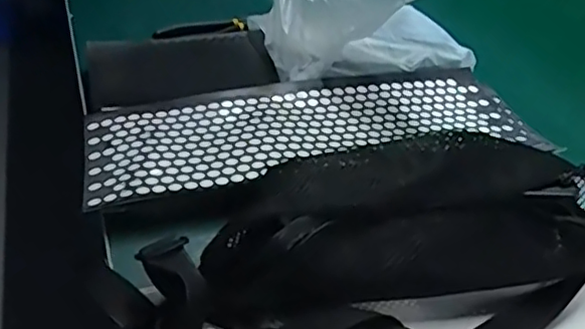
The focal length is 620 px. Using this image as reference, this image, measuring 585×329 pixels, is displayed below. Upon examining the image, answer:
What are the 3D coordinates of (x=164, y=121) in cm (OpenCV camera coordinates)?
(-10.9, -3.6, 52.7)

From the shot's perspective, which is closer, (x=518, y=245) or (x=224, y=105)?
(x=518, y=245)

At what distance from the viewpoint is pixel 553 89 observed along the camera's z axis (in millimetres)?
978

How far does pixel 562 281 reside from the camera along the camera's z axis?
15.62 inches

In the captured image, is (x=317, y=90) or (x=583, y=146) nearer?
(x=317, y=90)

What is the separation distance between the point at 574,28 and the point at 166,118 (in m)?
0.811

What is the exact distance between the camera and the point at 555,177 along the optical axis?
0.427 metres

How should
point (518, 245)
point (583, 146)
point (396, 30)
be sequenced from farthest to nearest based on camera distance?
point (583, 146)
point (396, 30)
point (518, 245)

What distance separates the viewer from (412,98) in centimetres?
57.7

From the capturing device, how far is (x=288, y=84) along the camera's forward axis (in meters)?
0.570

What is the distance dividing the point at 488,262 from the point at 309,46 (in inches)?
11.08

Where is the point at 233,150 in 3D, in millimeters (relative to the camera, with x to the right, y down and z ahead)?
(-46, -11, 492)

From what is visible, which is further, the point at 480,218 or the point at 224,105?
the point at 224,105

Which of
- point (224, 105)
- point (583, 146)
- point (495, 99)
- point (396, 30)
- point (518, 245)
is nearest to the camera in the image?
point (518, 245)

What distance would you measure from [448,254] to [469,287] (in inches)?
0.95

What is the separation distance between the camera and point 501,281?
392 mm

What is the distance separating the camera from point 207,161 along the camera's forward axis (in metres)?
0.483

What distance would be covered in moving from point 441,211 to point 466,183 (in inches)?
1.17

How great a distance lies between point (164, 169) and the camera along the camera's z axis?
1.557ft

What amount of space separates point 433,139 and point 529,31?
71.1 centimetres

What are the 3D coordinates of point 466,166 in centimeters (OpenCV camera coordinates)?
(11.8, 0.1, 42.1)

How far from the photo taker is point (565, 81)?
38.93 inches

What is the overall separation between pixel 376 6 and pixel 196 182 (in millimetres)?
214
